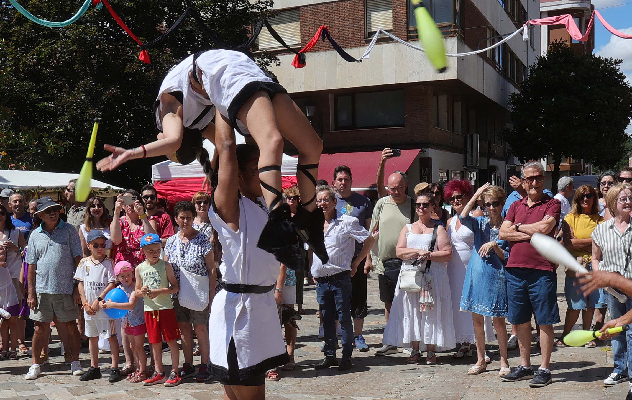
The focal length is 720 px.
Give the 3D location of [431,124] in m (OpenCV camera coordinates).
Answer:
(4.17, -2.69, 26.46)

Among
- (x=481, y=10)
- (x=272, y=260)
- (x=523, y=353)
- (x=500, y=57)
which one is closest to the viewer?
(x=272, y=260)

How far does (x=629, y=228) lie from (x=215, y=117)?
4.50 metres

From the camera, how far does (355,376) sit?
744cm

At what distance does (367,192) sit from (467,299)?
23.3 ft

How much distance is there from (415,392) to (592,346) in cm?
301

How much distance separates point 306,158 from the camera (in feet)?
12.7

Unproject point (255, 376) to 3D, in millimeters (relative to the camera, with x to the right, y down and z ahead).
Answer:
(-333, 965, 3885)

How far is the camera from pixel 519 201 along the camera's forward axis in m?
6.96

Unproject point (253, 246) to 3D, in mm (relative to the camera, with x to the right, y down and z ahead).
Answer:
(-335, 252, 3875)

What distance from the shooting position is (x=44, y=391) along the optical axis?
702 cm

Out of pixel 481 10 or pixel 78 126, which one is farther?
pixel 481 10

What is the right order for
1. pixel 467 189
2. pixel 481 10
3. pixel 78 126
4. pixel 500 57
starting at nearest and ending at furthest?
pixel 467 189
pixel 78 126
pixel 481 10
pixel 500 57

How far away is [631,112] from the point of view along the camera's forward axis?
36470 mm

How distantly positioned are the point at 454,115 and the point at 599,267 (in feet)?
77.3

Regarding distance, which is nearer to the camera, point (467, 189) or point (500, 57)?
point (467, 189)

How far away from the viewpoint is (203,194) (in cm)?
758

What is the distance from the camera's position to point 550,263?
6866mm

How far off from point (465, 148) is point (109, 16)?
53.7ft

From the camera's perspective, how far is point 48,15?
21.7 meters

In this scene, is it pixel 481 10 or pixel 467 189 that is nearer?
pixel 467 189

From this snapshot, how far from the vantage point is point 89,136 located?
2180 cm

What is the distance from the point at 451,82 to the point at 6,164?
15241mm
